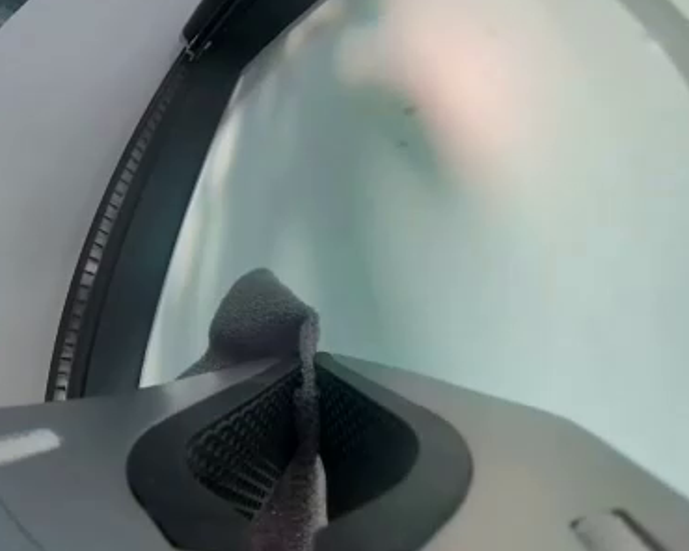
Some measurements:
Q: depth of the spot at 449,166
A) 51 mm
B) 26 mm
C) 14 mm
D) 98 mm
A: D
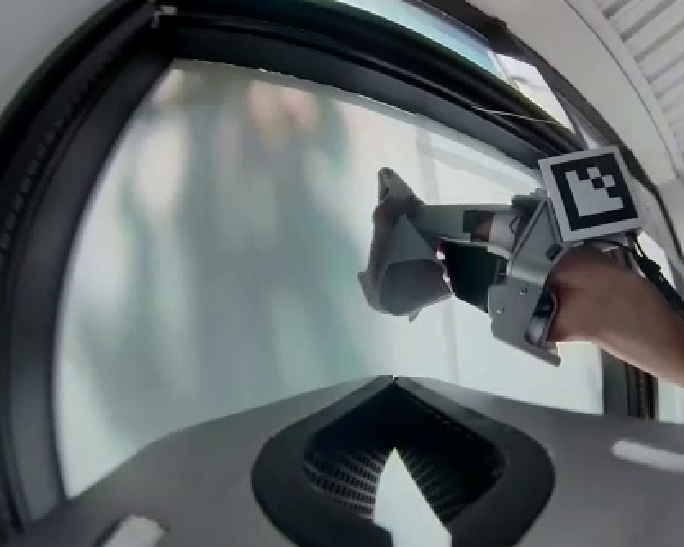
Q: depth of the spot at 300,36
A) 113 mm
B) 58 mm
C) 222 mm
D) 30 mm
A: C
